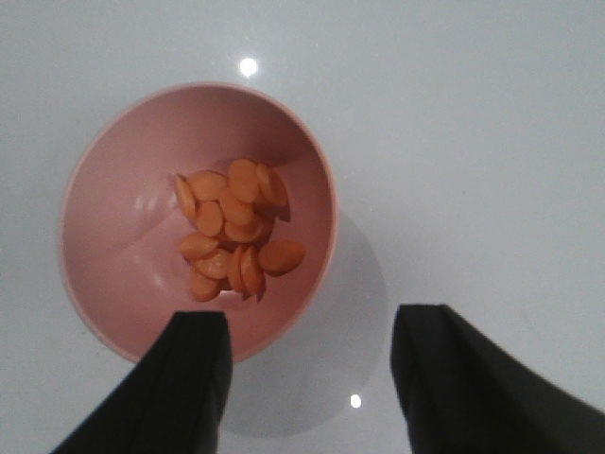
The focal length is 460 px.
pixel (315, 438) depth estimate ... 25 centimetres.
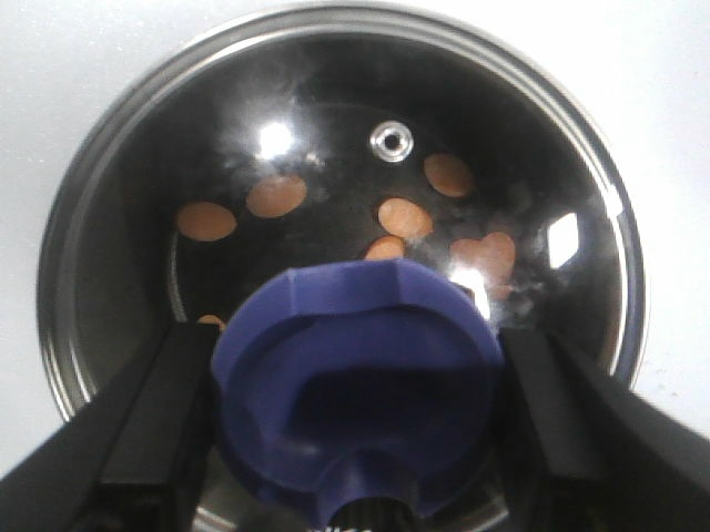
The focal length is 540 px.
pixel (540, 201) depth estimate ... 19 centimetres.
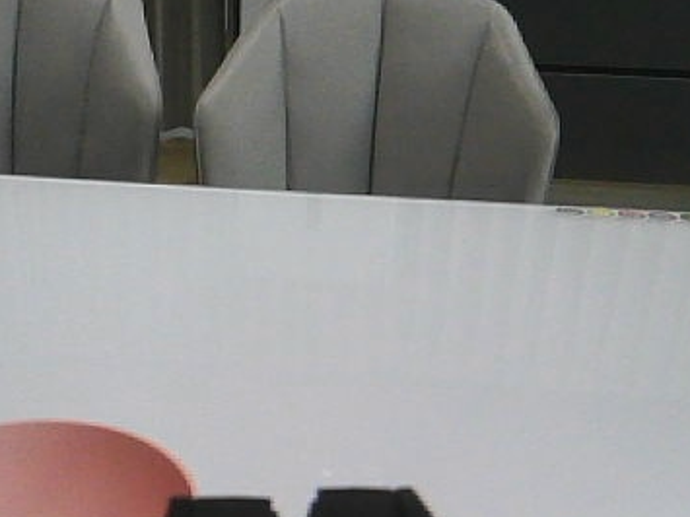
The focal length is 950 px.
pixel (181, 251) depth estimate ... 75 centimetres.
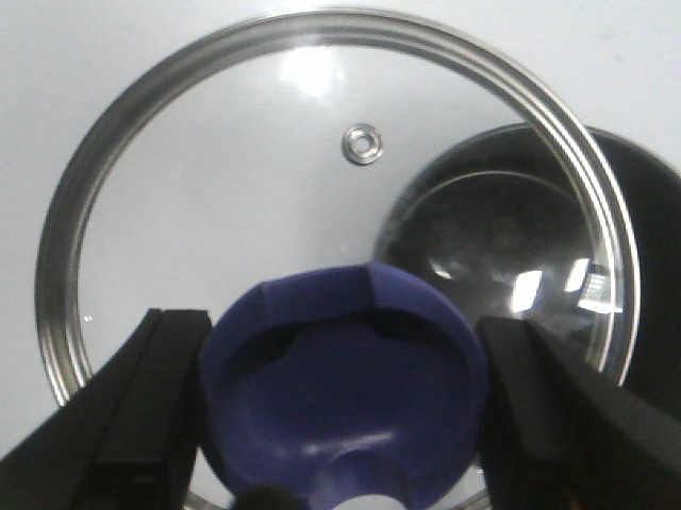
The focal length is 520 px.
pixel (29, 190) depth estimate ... 33 centimetres.
